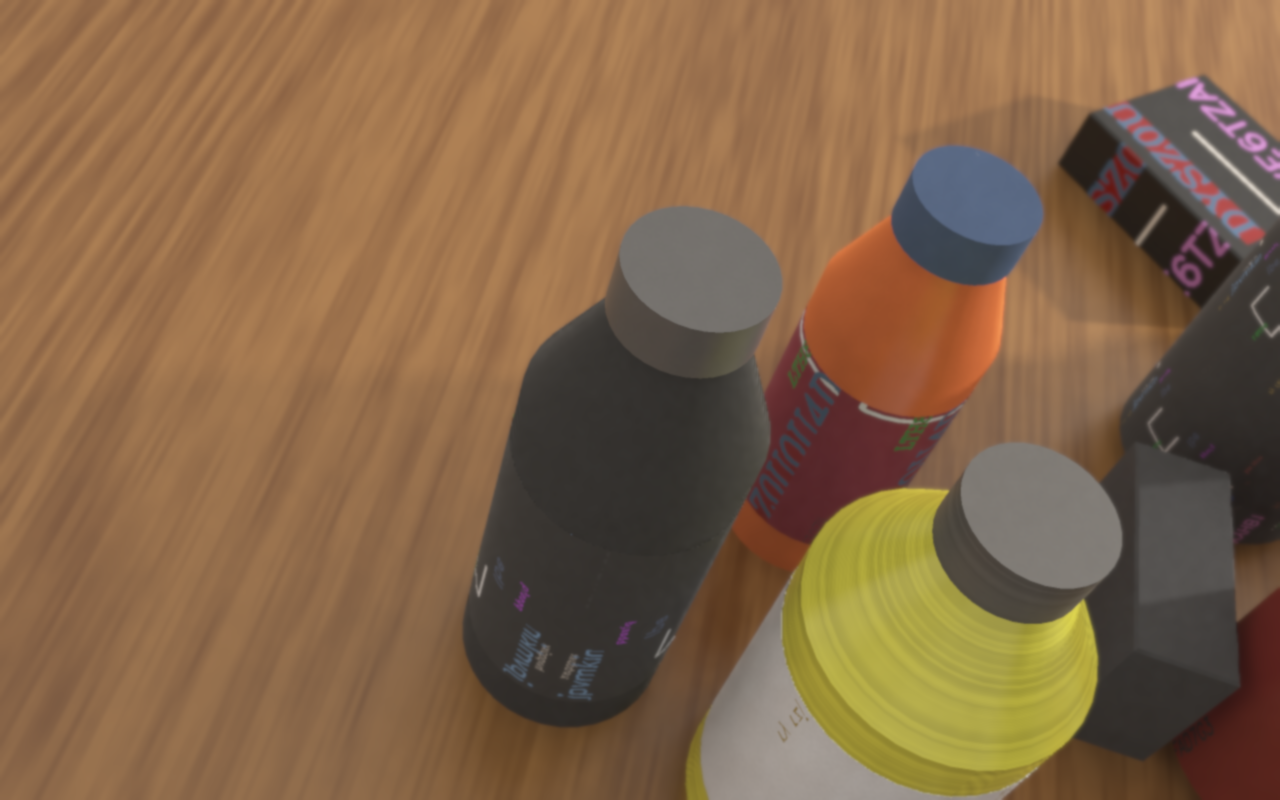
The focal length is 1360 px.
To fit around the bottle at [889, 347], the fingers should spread 4.4 cm.
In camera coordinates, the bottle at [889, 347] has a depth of 30.9 cm.
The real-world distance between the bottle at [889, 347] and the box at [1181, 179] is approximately 23.1 cm.
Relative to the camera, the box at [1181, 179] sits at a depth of 48.3 cm.
